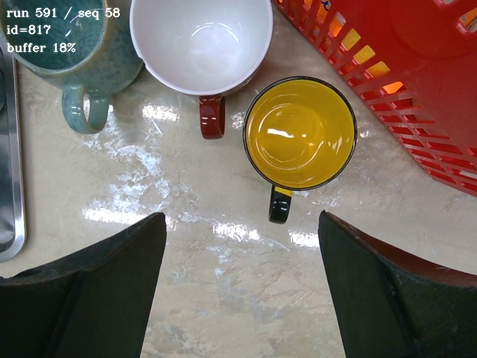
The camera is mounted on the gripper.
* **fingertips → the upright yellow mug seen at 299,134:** 177 mm
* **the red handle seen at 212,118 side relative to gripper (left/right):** left
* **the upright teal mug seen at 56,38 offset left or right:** left: 185 mm
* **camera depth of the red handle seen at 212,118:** 241 mm
